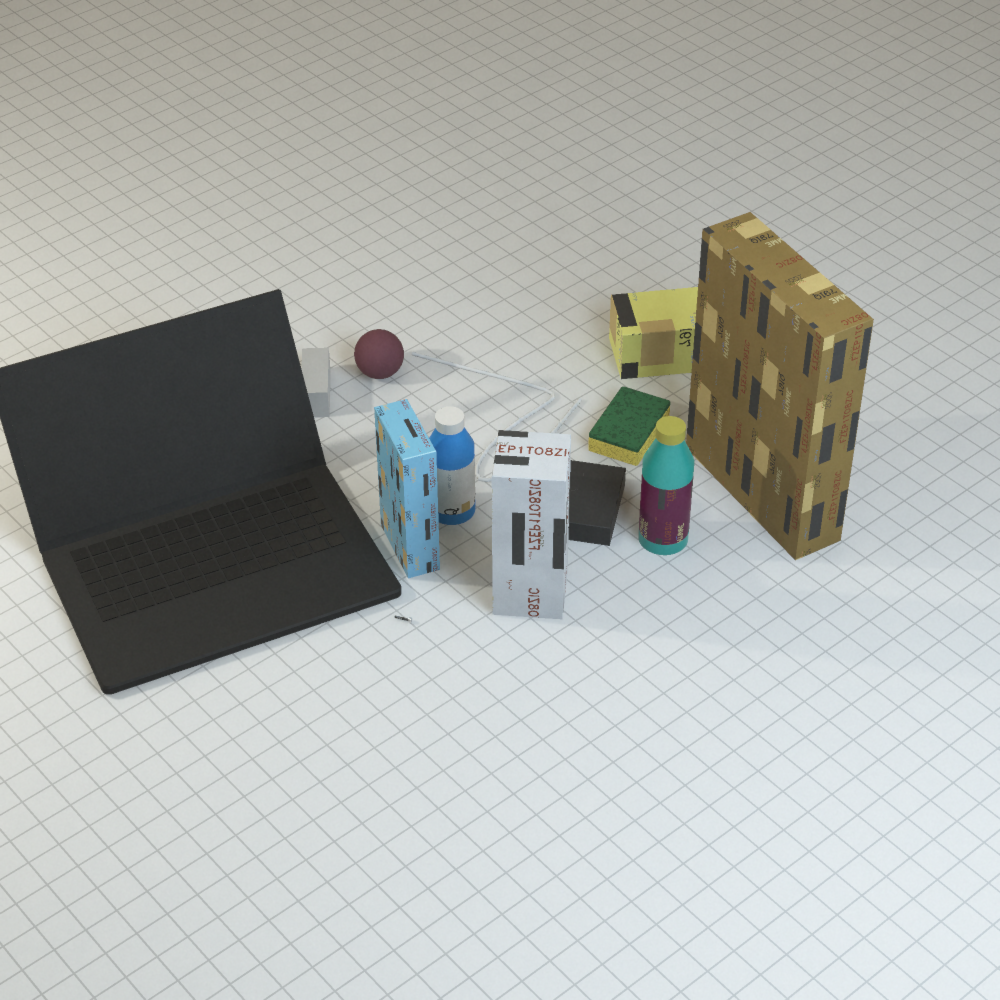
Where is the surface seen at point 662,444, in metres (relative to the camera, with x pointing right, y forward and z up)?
(0.163, 2.113, 0.056)

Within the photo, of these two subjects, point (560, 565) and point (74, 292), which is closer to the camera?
point (560, 565)

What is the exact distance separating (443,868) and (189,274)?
3.108 feet

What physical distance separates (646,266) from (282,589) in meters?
0.69

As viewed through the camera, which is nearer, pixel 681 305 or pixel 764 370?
pixel 764 370

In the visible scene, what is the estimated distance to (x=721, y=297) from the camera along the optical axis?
2.13 meters

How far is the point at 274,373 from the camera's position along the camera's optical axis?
224.9 centimetres

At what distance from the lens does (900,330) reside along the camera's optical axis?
8.105 ft

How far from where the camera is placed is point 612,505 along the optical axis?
7.262 ft

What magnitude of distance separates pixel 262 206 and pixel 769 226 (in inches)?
25.05

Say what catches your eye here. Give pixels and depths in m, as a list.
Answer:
- block (317, 379): 2.351 m
- bottle (666, 490): 2.134 m

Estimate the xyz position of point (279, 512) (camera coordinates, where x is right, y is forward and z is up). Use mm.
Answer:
(-233, 2227, -13)

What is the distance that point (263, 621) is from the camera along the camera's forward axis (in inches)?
83.14

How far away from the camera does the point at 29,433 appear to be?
7.096ft

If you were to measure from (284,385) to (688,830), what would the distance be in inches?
26.33

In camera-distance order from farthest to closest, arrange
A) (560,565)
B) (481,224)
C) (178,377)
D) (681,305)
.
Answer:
(481,224)
(681,305)
(178,377)
(560,565)

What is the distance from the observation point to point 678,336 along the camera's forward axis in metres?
2.37

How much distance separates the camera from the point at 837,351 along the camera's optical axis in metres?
2.01
